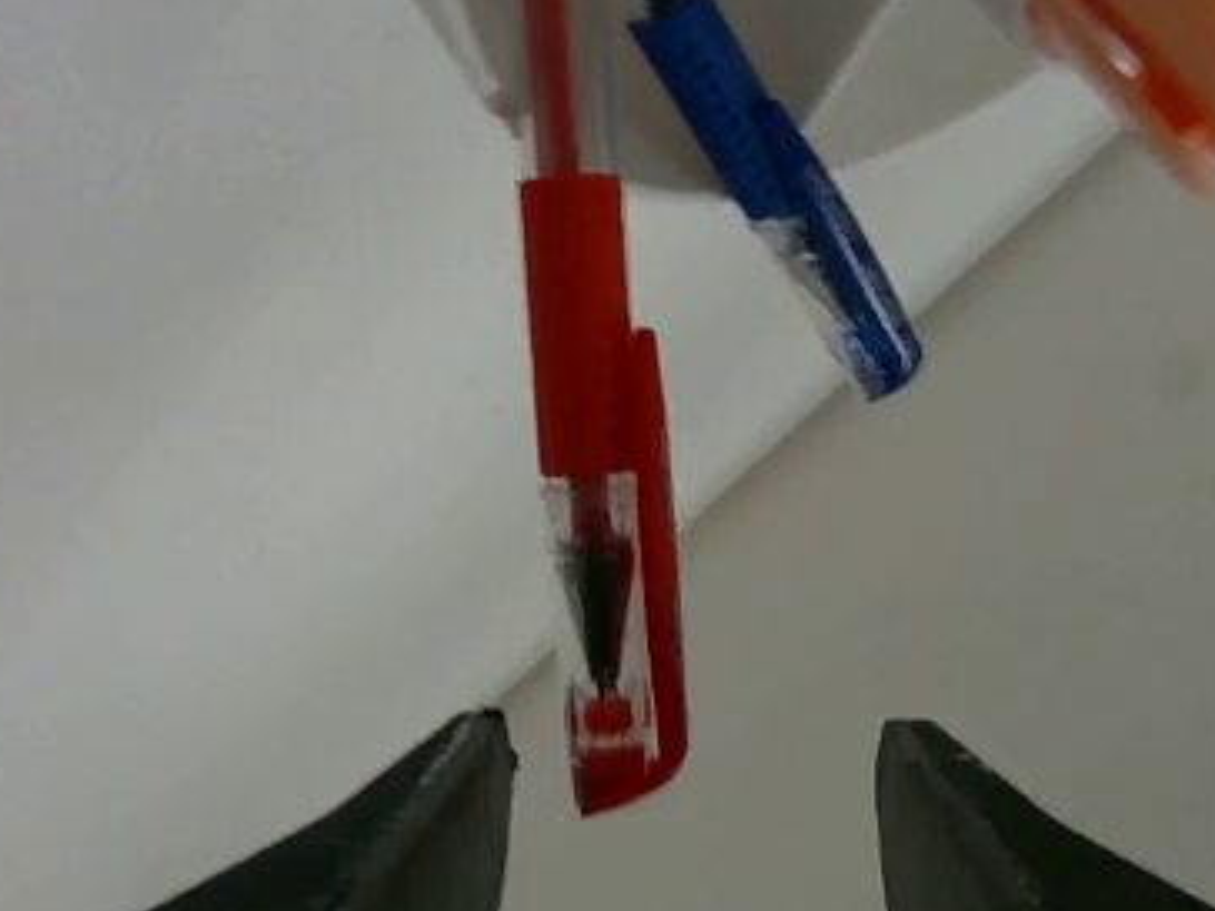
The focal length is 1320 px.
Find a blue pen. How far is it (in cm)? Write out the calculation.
Pixel: (766, 188)
Opposite edges: (704, 155), (783, 104)
Size in pixels = sqrt((783 - 704)^2 + (155 - 104)^2) = 94 px
Actual size ≈ 1.1 cm
Depth = focal length * actual size / size in pixels = 1320 * 1.1 / 94 = 15.4 cm
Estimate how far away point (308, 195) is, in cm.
27.2
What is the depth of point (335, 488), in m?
0.391
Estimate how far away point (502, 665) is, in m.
0.653
